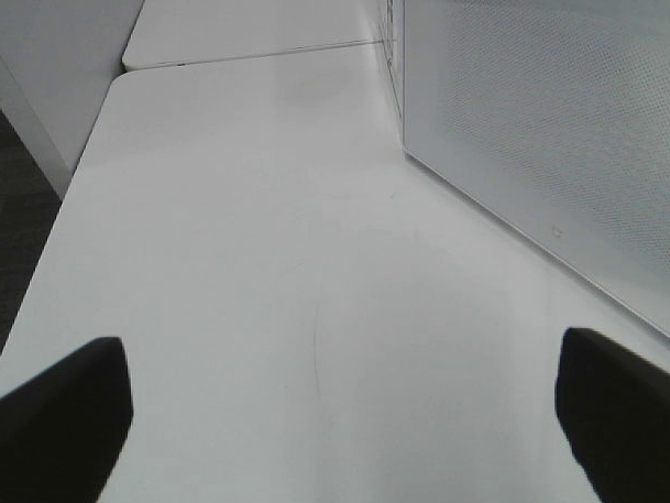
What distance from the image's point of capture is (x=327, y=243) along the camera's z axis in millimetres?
484

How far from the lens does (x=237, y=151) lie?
1.906ft

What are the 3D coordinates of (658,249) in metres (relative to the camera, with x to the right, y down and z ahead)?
(0.209, -0.002, 0.353)

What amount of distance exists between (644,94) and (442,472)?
25.5cm

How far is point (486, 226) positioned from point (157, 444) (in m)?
0.31

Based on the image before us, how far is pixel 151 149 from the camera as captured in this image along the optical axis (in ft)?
1.97

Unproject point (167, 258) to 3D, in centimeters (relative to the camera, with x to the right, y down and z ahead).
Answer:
(-15.1, 0.6, 49.4)

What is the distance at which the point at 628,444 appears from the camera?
97 mm

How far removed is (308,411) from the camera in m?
0.39

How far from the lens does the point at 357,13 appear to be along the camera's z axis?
0.74 metres

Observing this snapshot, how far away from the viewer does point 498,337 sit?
40.7 centimetres

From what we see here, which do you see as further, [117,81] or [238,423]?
[117,81]

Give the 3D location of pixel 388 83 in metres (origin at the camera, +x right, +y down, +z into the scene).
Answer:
(0.063, -0.198, 0.630)

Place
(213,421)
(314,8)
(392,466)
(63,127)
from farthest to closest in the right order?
(314,8) → (63,127) → (213,421) → (392,466)

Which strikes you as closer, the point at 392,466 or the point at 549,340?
the point at 392,466

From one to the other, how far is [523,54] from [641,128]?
90 mm

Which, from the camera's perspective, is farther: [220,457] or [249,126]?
[249,126]

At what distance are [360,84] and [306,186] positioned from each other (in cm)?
17.7

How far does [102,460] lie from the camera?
110 millimetres

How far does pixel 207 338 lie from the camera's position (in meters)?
0.43

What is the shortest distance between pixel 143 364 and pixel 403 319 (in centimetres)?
20.3

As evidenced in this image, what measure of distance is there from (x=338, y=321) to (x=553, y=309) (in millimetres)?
165

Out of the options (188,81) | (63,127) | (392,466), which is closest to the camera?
(392,466)
